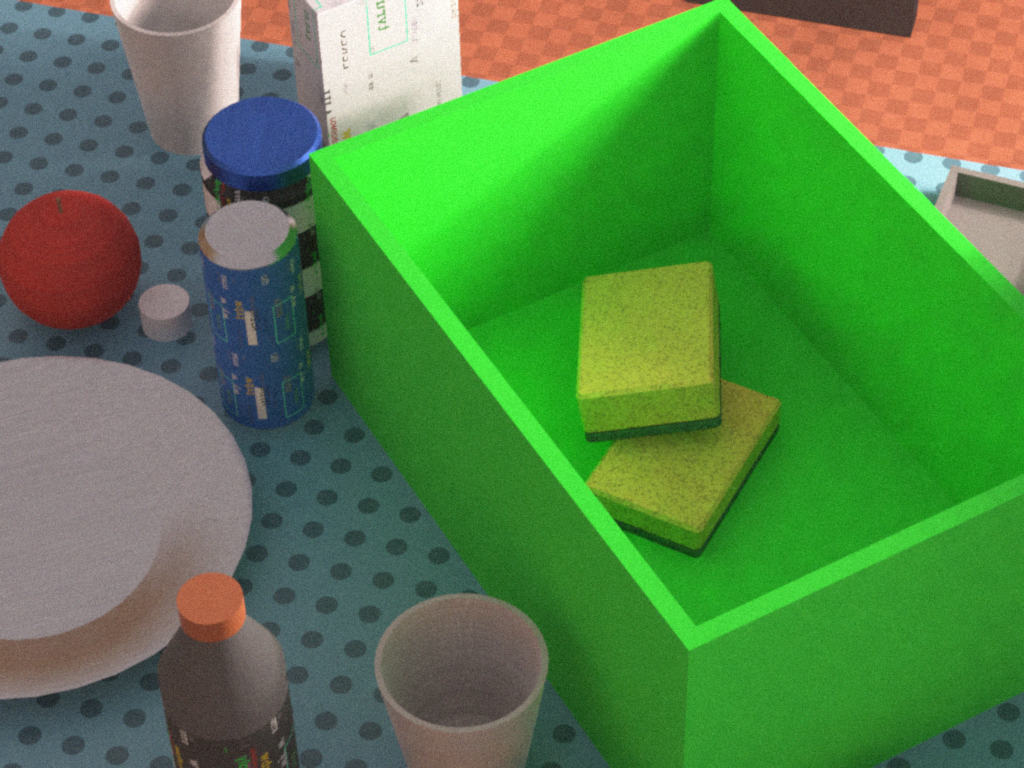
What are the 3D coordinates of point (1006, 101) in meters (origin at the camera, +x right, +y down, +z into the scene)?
(0.552, -0.316, 2.919)

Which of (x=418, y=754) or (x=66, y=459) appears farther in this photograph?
(x=66, y=459)

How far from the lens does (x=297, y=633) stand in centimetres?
137.5

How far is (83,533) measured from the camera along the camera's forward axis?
55.91 inches

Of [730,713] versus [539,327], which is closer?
[730,713]

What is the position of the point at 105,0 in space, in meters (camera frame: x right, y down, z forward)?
(-0.478, -0.451, 3.075)

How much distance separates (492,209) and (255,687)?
0.374 metres

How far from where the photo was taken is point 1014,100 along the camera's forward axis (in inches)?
114.94

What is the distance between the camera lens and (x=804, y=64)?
2969mm

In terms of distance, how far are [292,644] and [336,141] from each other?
31.2cm

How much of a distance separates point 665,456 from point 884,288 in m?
0.149

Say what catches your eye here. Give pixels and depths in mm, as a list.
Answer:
- bottle [225,683]: 1189 mm
- cup [462,682]: 1318 mm

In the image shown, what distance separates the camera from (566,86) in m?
1.431

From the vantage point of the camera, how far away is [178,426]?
4.781 feet

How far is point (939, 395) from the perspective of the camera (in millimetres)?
1393

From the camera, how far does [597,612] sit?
1241 mm

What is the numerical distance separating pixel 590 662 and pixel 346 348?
269 millimetres

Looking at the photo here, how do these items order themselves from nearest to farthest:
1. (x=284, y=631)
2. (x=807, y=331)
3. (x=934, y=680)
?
(x=934, y=680) < (x=284, y=631) < (x=807, y=331)
